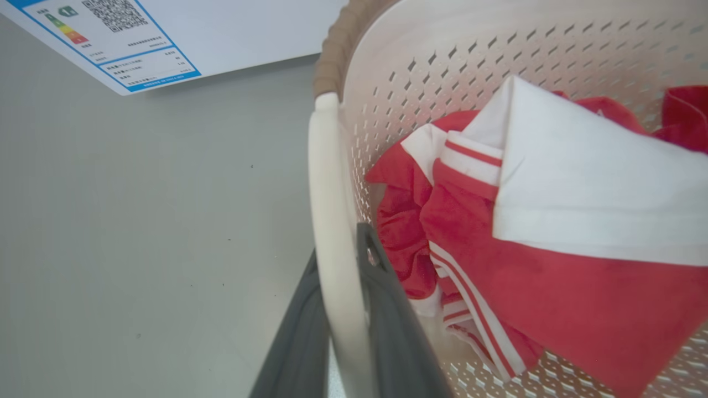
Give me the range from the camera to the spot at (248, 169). 256 millimetres
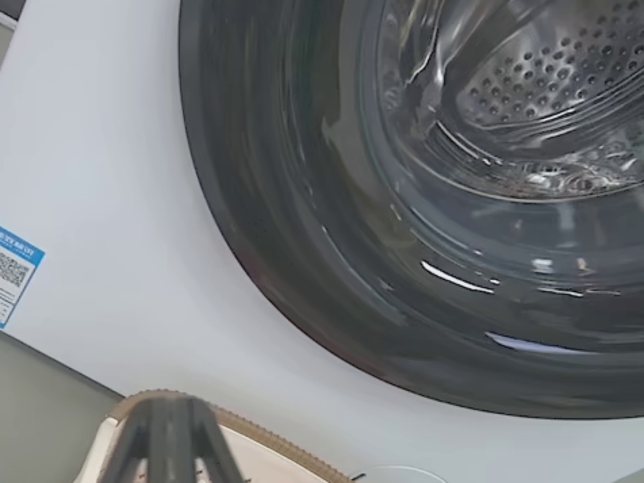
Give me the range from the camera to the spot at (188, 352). 556 millimetres
